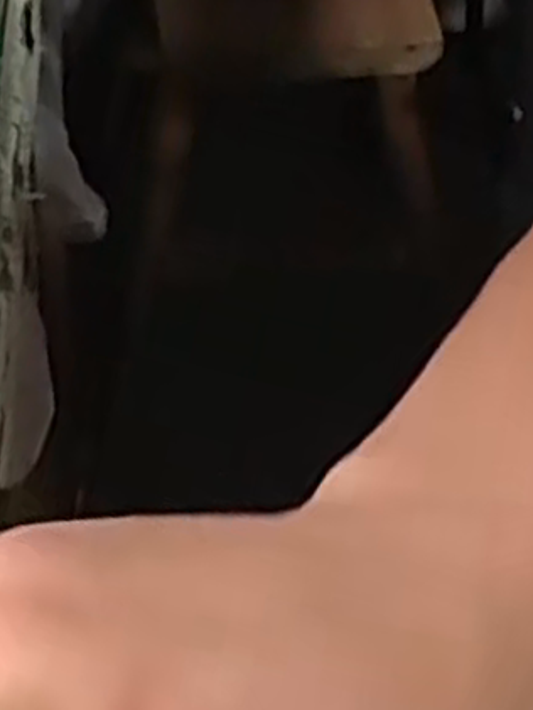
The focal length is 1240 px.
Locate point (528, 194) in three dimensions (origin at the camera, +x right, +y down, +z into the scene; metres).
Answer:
(0.235, -0.146, 1.147)

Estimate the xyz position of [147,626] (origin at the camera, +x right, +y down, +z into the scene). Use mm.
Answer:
(-16, 36, 170)

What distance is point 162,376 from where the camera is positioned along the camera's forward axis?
1260 mm

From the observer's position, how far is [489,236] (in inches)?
46.30

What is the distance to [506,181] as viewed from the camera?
1.135 meters

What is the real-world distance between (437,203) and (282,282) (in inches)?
6.49

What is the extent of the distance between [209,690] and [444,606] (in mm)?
48

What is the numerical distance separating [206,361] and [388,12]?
445 millimetres

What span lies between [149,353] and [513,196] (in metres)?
0.378

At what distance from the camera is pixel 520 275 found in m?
0.298

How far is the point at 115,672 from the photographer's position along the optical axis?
6.37 inches

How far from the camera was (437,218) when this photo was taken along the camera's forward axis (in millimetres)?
1152

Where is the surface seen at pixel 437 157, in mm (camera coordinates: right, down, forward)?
(148, -173, 1094)

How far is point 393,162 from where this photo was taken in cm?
108.5

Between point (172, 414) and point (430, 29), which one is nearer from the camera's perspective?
point (430, 29)

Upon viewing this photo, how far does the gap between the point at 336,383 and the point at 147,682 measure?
112.9 centimetres

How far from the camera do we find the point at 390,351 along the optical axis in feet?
4.143

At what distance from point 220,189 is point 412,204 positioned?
0.175 meters

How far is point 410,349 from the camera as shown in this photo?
1.263 metres
